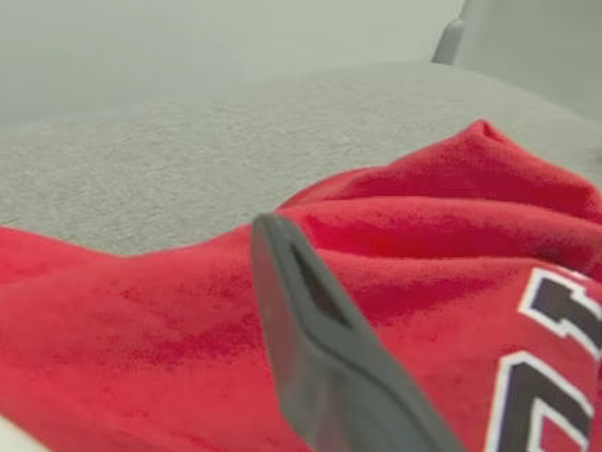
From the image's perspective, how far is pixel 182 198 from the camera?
311 millimetres

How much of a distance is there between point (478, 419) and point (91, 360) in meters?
0.083

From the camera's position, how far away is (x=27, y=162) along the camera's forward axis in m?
0.308

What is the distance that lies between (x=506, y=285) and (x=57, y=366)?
0.343 feet

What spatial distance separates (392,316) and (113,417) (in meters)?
0.068

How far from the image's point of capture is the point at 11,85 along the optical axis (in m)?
0.622

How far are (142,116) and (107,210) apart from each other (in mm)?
121

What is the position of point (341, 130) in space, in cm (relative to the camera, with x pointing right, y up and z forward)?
(2.3, 5.7, 42.1)

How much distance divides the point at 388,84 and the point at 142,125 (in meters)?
0.213

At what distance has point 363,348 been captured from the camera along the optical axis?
0.084 metres

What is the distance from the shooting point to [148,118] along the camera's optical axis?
15.24 inches

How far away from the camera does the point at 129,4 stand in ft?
2.208

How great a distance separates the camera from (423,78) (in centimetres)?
55.5

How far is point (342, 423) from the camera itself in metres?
0.079

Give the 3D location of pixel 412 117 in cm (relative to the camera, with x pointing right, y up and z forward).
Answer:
(6.8, 7.0, 46.9)

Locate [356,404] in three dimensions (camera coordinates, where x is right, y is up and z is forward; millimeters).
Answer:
(6, -19, 79)

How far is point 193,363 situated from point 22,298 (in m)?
0.045

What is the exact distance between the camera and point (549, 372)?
164 millimetres
